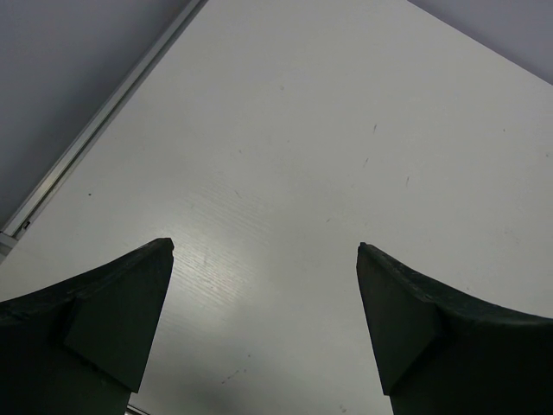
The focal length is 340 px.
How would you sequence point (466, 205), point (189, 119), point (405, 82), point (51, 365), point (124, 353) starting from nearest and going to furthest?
point (51, 365) < point (124, 353) < point (189, 119) < point (466, 205) < point (405, 82)

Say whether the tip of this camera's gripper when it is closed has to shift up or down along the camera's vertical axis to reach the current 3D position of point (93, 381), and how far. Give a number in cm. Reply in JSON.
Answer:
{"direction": "down", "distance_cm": 2.8}

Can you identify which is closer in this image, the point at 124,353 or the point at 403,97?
the point at 124,353

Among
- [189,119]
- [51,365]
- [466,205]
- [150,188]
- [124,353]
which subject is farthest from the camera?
[466,205]

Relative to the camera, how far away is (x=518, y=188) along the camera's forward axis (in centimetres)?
50.2

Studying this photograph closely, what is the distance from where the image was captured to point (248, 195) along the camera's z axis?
1.352 feet

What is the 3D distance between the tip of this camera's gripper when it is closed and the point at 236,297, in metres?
0.244

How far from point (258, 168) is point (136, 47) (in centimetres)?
23.7

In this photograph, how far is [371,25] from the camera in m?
0.532

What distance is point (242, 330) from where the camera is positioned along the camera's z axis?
0.368 metres

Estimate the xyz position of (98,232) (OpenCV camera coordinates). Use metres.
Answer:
(-0.194, 0.023, 0.366)

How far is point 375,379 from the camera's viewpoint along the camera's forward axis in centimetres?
38.3

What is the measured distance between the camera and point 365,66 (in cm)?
50.6

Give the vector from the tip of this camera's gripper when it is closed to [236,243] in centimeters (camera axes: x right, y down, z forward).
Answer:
(-4.0, 2.1, 24.4)

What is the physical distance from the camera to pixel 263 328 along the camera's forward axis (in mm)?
373

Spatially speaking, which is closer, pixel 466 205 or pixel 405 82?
pixel 466 205

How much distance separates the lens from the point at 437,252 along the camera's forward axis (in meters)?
0.444

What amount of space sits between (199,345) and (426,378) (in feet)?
1.039

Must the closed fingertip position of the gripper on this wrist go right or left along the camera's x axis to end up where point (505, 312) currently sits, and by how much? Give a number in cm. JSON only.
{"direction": "right", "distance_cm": 5.6}

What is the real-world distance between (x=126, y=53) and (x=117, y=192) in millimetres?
197

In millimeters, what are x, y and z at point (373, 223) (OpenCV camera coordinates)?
(125, 16, 437)

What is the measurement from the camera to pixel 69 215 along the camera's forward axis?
0.365 meters

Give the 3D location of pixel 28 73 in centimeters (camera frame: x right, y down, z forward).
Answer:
(-24.9, -13.8, 33.7)

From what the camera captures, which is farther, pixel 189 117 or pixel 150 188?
pixel 189 117

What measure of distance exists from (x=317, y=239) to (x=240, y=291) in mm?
112

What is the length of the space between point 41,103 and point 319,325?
39.6cm

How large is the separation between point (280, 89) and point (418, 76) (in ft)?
0.744
